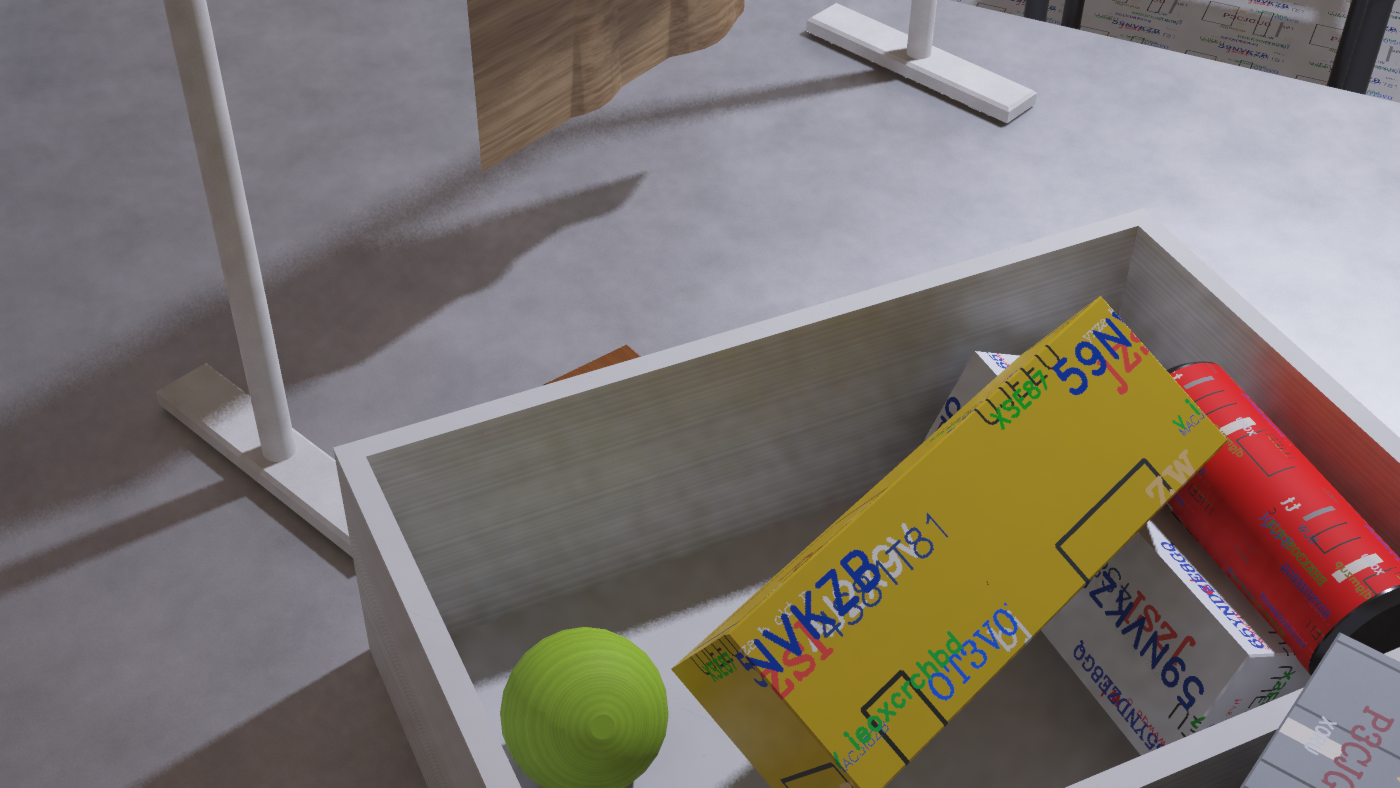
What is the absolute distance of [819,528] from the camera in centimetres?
79.9

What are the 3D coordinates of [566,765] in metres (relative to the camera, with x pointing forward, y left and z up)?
(0.651, 0.050, -0.140)

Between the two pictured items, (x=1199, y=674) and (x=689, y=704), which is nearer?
(x=1199, y=674)

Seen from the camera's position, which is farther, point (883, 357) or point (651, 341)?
point (651, 341)

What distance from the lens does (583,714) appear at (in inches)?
25.52

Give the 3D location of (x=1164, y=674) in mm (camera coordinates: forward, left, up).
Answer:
(664, -178, -108)

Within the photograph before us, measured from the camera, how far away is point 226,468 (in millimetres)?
829

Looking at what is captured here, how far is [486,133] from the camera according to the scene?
2.763 ft

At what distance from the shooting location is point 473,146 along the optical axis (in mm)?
1035

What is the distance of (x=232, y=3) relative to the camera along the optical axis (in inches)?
45.64

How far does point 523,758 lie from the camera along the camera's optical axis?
0.66m

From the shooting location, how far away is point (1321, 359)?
89.7cm

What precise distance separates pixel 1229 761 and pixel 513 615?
0.32 meters

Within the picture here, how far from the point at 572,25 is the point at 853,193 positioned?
0.22 m

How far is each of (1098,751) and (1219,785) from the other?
0.13 m

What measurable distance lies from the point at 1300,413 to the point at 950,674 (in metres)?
0.23

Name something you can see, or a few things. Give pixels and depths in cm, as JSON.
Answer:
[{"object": "box", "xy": [952, 561], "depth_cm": 59.8}]

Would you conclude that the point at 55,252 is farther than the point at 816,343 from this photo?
Yes
